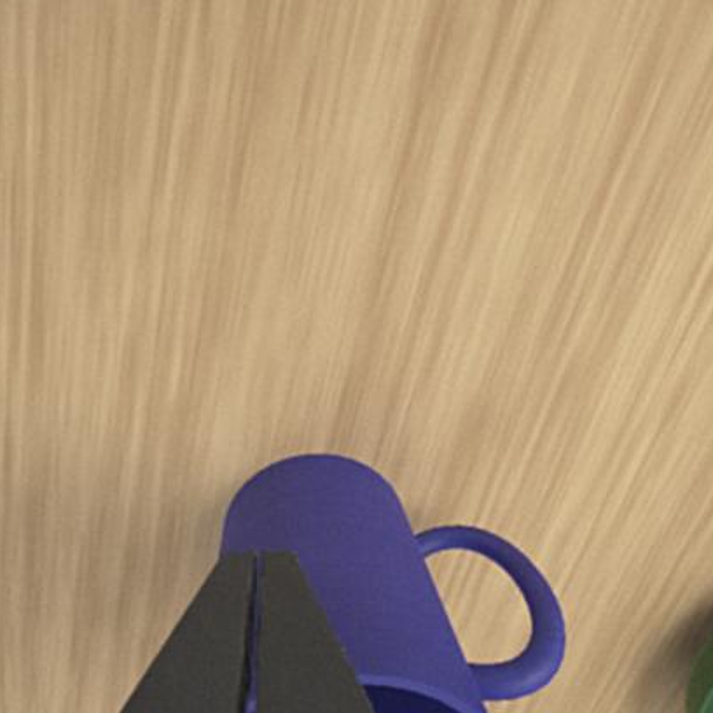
[request] How far from the camera would you say the mug is, in cm?
[reply] 13.8cm
[request] How far laterally do the gripper fingers have to travel to be aligned with the mug, in cm?
[reply] right: 3.7cm
[request] Point <607, 521> within 30cm of the fingers' ends? Reply YES or NO.
[reply] YES
[request] From the wrist camera view, how far is point <41, 537> from the fingertips, in cm?
[reply] 16.8cm
[request] Would moving the gripper 4cm in its pointing direction leave it still before point <170, 612>? Reply YES or NO.
[reply] YES
[request] Compute the x-y correction (gripper frame, no approach) needed to point the gripper at point <170, 612>. Answer in cm.
[reply] left: 5.2cm, down: 12.4cm
